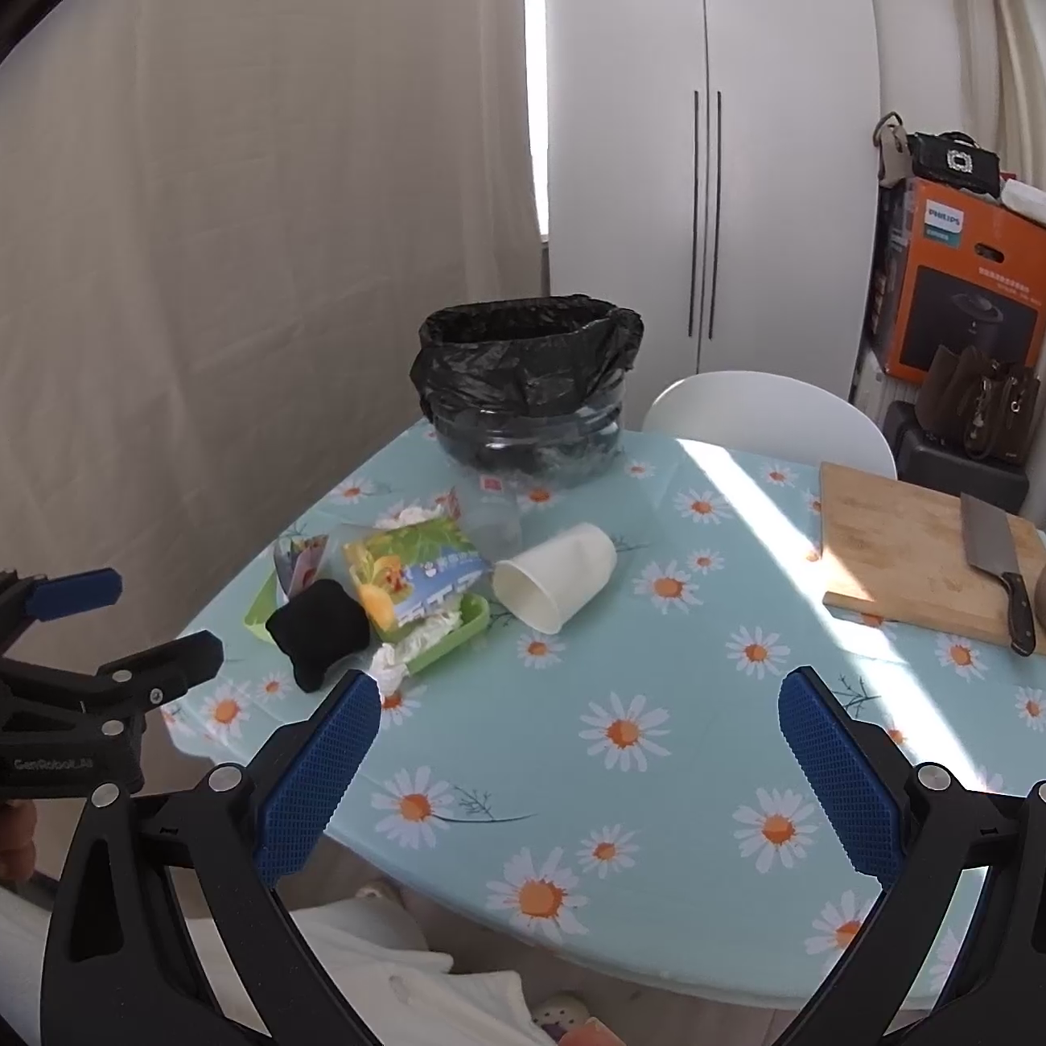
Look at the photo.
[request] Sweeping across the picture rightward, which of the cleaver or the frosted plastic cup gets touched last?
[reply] The cleaver.
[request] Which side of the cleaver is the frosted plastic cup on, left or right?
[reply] Left.
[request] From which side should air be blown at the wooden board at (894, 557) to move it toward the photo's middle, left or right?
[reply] Right.
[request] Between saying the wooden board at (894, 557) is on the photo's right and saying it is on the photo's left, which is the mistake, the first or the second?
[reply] The second.
